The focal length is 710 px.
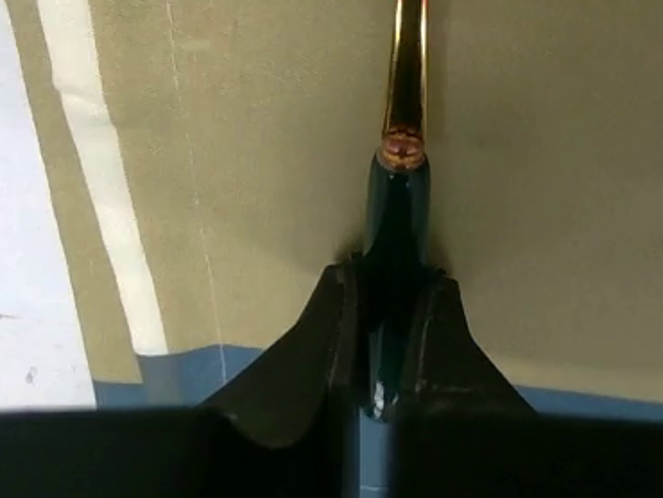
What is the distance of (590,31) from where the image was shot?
0.337ft

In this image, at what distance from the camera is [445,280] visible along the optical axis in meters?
0.14

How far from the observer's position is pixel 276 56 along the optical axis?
11.8 centimetres

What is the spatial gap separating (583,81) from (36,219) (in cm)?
11.7

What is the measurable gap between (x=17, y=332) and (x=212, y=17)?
114mm

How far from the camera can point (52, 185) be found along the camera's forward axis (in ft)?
0.49

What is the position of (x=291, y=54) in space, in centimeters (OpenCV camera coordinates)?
(-0.7, -3.2, 11.7)

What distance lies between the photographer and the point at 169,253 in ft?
0.52

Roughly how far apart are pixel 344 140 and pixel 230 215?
3.2cm

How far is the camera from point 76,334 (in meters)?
0.19

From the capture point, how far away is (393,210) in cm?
13.0

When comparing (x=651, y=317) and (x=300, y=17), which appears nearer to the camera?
(x=300, y=17)

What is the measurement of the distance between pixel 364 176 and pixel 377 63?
0.02 m

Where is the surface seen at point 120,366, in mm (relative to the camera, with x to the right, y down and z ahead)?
(-54, 30, 193)

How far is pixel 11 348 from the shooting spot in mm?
198

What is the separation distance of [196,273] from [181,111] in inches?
1.69

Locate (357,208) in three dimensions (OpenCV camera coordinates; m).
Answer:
(0.005, -0.008, 0.138)

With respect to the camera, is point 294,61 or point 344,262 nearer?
point 294,61

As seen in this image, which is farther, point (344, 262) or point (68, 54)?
point (344, 262)

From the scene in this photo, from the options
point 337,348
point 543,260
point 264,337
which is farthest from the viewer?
point 264,337

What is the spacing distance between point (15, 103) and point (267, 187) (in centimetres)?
4.9

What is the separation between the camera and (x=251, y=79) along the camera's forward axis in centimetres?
12.2

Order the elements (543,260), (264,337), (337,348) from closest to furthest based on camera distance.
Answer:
(337,348)
(543,260)
(264,337)
